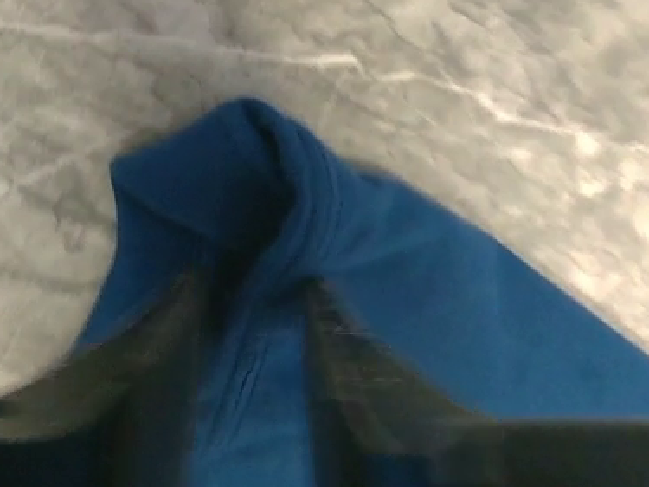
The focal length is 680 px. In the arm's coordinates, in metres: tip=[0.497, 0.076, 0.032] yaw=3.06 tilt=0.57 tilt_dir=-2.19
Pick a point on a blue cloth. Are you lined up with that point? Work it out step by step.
Blue cloth: at (243, 196)
Spot straight below the gripper: (242, 273)
Gap right in the image ≈ 0.001 m
Gap up in the image ≈ 0.018 m
Image right, in the arm's axes = (cos(yaw), sin(yaw)) = (cos(3.06), sin(3.06)) = (-0.997, 0.082)
Image up, in the arm's axes = (-sin(yaw), cos(yaw)) = (-0.082, -0.997)
Move = gap right * image right + gap up * image up = 0.001 * (-0.997, 0.082) + 0.018 * (-0.082, -0.997) = (-0.002, -0.018) m
New position = tip + move = (0.497, 0.076) + (-0.002, -0.018) = (0.495, 0.058) m
Length of the move = sqrt((-0.002)^2 + (-0.018)^2) = 0.018 m
Lined up (within 0.02 m)? 0.018 < 0.02, so yes
